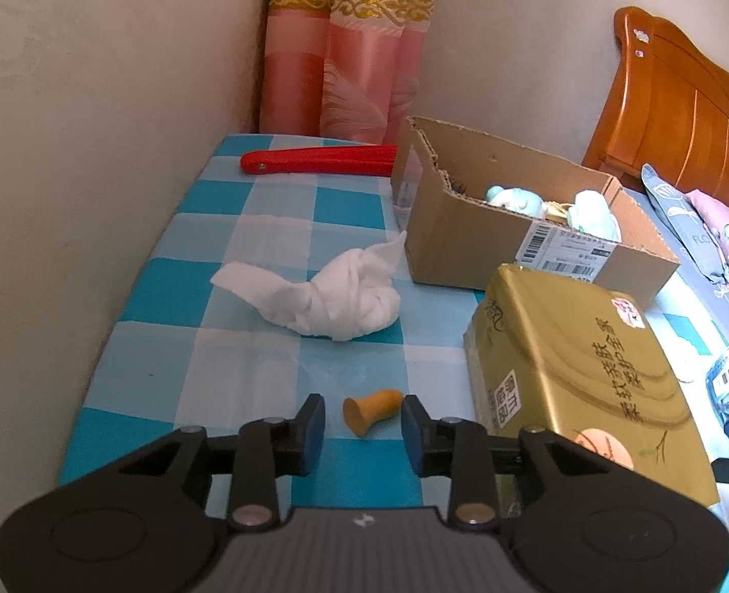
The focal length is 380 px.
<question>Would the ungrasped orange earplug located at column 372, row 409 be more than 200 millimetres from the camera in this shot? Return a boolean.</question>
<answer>false</answer>
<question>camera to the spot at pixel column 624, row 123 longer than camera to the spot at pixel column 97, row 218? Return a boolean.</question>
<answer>true</answer>
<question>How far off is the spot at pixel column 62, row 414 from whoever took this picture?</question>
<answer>124 millimetres</answer>
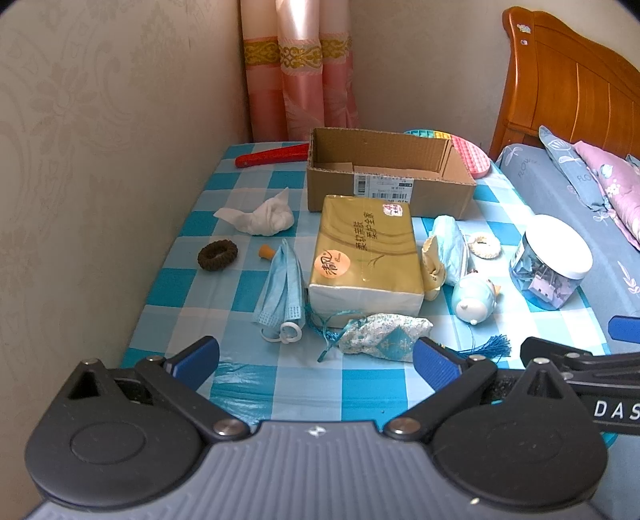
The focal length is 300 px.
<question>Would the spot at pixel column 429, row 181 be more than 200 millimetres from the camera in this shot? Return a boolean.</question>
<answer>true</answer>
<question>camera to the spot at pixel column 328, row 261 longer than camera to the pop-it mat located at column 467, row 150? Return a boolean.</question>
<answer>false</answer>
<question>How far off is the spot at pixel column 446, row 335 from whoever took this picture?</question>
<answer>262 millimetres</answer>
